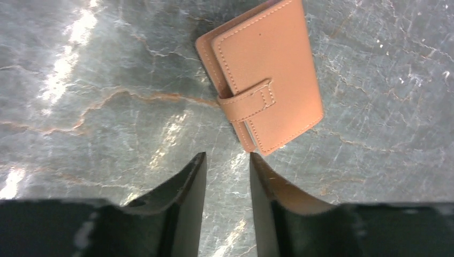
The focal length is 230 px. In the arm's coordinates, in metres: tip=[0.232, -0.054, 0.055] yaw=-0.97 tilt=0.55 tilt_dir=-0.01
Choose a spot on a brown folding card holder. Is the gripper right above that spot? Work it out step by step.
Brown folding card holder: pixel (254, 51)
Going straight down, the gripper lands at: (208, 128)
Gap right in the image ≈ 0.028 m
Gap up in the image ≈ 0.062 m
Image right, in the arm's axes = (cos(yaw), sin(yaw)) = (cos(-0.97), sin(-0.97)) = (0.565, -0.825)
Image up, in the arm's axes = (-sin(yaw), cos(yaw)) = (0.825, 0.565)
Move = gap right · image right + gap up · image up = 0.028 · (0.565, -0.825) + 0.062 · (0.825, 0.565) = (0.067, 0.012) m
Target = tip + move = (0.232, -0.054) + (0.067, 0.012) = (0.299, -0.042) m
Length of the move = √(0.067² + 0.012²) = 0.068 m
Lined up (within 0.02 m)? 0.068 ≥ 0.02, so no
